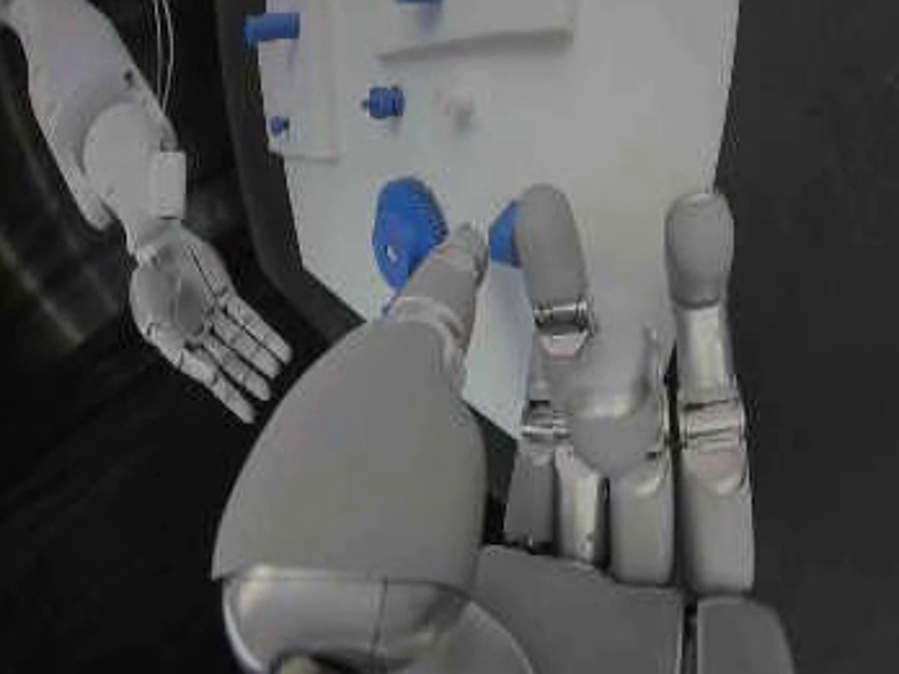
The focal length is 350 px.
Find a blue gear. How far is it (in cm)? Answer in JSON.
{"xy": [412, 225], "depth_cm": 17.2}
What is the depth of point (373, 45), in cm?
15.3
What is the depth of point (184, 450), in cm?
66.8
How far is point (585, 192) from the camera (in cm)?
12.1
